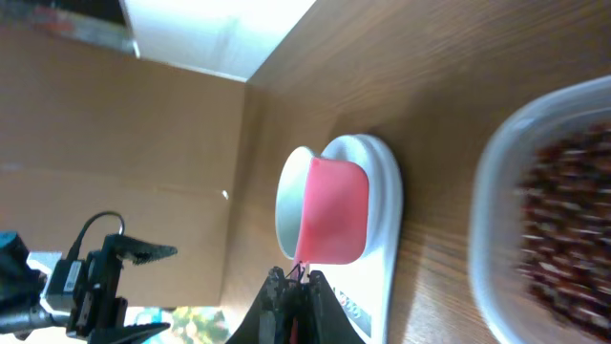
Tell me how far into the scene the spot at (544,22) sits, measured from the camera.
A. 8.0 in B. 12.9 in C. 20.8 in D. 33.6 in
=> A
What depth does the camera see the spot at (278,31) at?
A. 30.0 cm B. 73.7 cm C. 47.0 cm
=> B
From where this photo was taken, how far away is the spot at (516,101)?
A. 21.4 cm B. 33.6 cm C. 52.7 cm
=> A
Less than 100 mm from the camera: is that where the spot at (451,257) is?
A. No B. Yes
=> A
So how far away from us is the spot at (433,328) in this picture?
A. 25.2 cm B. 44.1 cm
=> A
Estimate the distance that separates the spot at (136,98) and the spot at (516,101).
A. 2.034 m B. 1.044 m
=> B
